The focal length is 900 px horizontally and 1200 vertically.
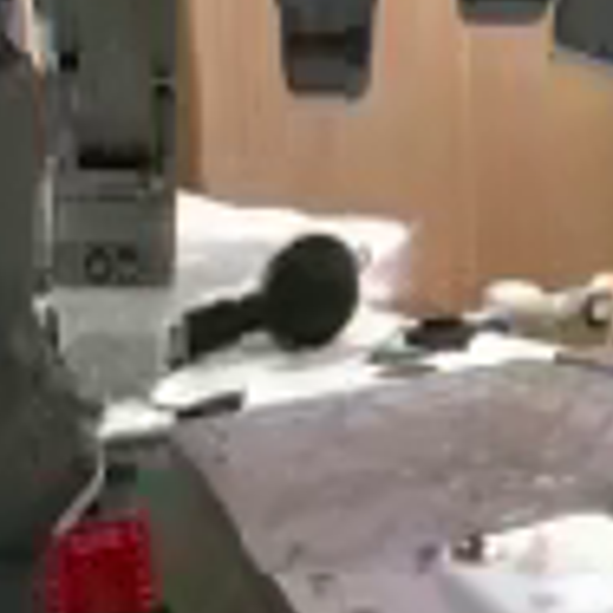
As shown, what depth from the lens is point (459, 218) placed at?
2846mm

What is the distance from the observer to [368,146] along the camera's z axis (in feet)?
8.94

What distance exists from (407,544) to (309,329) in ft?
2.54

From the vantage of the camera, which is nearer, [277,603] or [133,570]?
[133,570]

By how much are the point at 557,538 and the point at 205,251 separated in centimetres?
90.5

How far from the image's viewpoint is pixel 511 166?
2922mm

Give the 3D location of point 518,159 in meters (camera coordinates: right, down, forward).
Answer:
(0.674, -0.350, 2.929)

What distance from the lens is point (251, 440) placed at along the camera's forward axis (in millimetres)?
336

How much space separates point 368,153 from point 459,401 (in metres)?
2.40

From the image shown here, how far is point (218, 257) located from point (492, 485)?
84.8 cm

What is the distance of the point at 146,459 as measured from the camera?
28.5 centimetres

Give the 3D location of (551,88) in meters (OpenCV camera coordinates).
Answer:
(0.786, -0.529, 2.969)

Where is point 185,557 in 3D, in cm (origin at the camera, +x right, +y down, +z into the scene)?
(-2.7, 4.2, 19.6)

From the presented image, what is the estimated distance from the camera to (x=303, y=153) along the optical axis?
104.02 inches

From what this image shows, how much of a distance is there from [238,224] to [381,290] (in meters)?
0.21

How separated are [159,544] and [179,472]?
0.187 feet

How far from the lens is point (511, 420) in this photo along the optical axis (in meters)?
0.32

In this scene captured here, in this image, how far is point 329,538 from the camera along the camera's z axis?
0.23m

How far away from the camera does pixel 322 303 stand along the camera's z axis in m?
0.99
